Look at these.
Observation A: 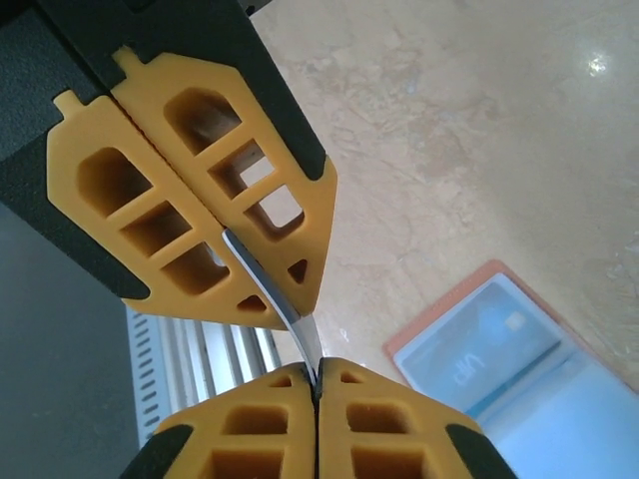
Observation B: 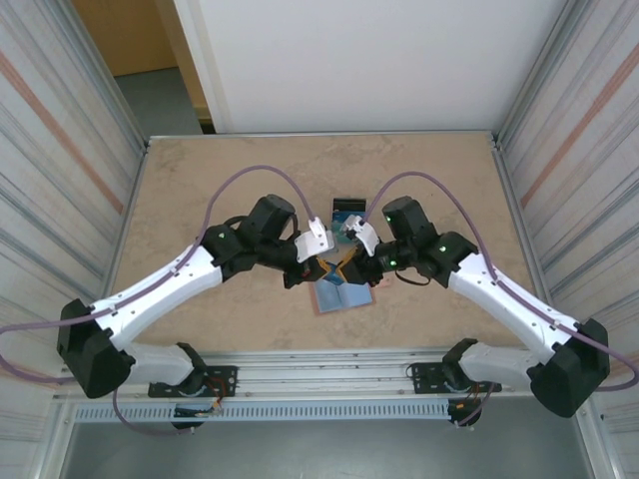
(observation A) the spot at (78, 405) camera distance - 40.4 cm
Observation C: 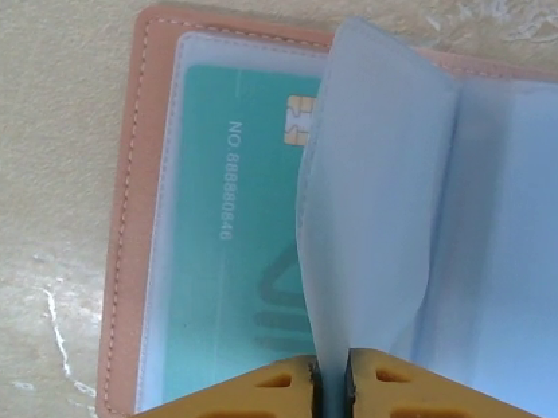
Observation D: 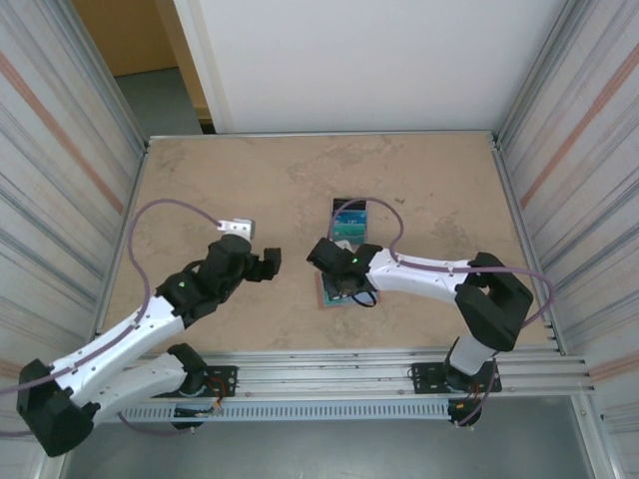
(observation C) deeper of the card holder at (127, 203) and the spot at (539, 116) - the card holder at (127, 203)
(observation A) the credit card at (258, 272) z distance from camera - 8.0 cm
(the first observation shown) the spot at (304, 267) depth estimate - 8.8 cm
